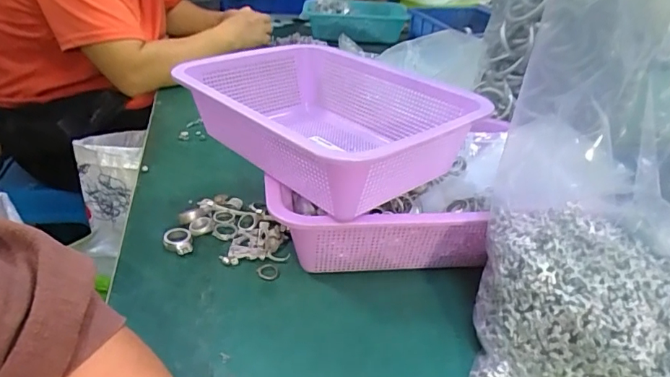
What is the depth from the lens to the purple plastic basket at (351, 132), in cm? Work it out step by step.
Opposite edges: (171, 73), (453, 164)
True size across the view ~ 28.1 cm
Size in the image = sqrt((453 - 171)**2 + (164 - 73)**2) = 296 px
Focal length ~ 470 px
Depth = focal length * true size / size in the image = 470 * 28.1 / 296 = 44.6 cm
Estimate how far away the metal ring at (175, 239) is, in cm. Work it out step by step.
Opposite edges: (162, 241), (192, 241)
True size across the view ~ 2.9 cm
Size in the image = 192 - 162 = 30 px
Depth = focal length * true size / size in the image = 470 * 2.9 / 30 = 45.4 cm
